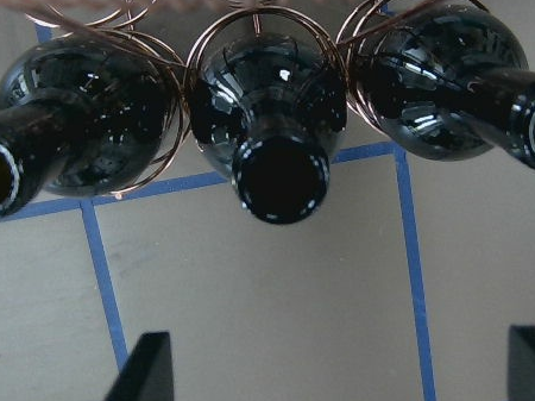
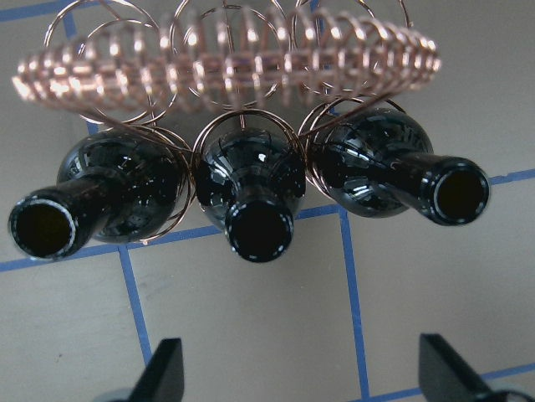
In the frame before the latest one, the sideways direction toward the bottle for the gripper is left.
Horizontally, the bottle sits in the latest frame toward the left.
